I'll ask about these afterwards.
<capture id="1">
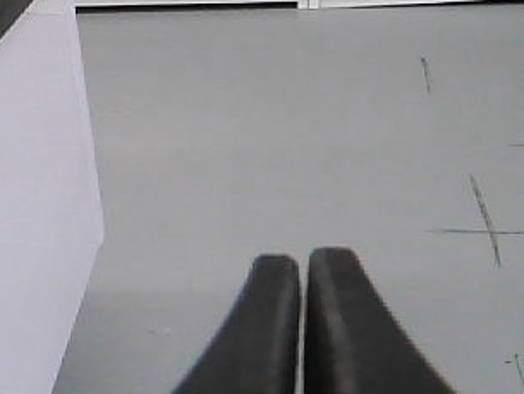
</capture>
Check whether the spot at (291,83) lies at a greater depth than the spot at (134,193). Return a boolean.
True
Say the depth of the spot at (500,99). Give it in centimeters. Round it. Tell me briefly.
The camera is 240 centimetres from the spot at (500,99).
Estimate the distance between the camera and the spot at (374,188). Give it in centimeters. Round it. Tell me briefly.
The spot at (374,188) sits about 200 centimetres away.
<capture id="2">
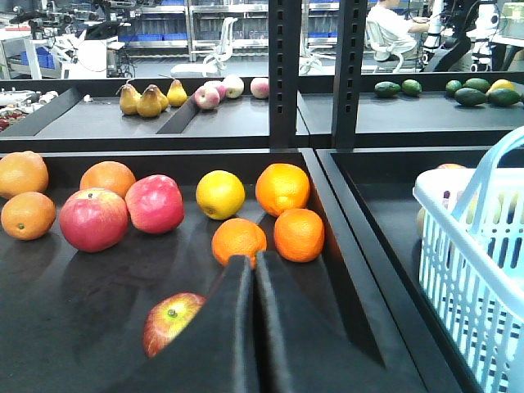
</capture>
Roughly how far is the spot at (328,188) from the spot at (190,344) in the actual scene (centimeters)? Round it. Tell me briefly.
approx 60 centimetres
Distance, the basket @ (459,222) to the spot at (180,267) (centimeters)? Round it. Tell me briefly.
Roughly 36 centimetres in a straight line.
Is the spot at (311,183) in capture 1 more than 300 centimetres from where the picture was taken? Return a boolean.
False
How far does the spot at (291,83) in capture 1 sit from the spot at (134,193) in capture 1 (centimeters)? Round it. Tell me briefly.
Best guess: 74 centimetres.
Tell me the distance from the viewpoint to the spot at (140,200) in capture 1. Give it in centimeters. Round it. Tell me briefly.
About 199 centimetres from the camera.
